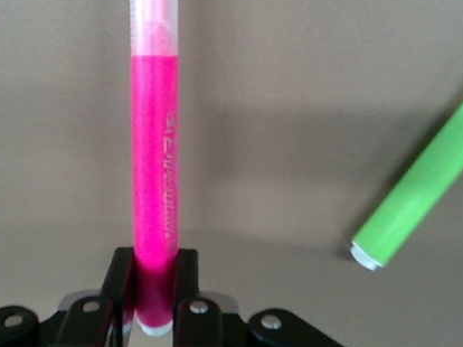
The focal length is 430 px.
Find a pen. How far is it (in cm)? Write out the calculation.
Position in the image: (157, 129)
Edge pixels: (130, 136), (177, 136)
Span in pixels = 177 - 130 = 47 px
Physical span ≈ 1.6 cm
Distance from the camera = focal length × physical span / span in pixels = 430 × 1.6 / 47 = 14.6 cm
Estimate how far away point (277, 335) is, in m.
0.10
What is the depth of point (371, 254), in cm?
17.7
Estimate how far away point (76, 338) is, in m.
0.10
